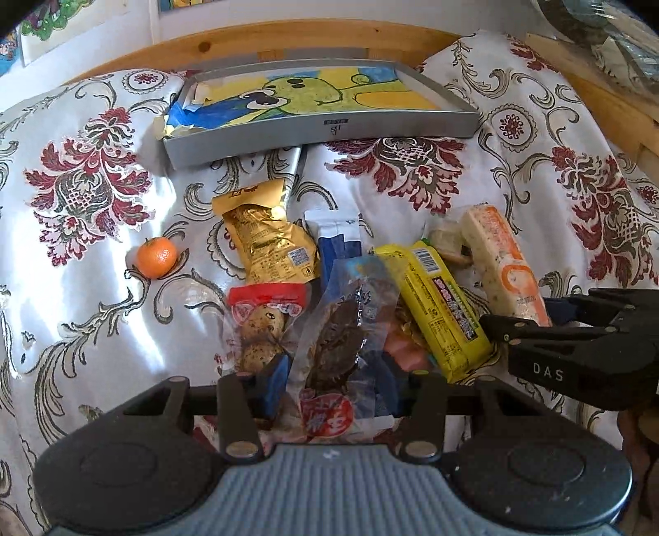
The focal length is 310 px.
Query: Checking: how far is pixel (452, 125) from my camera right now?
Result: ~0.297 m.
Query: Checking: how far is pixel (283, 193) from pixel (216, 192)?
Result: ~0.090 m.
Query: Tell me the distance from the viewpoint to pixel (216, 43).
Result: ~0.338 m.
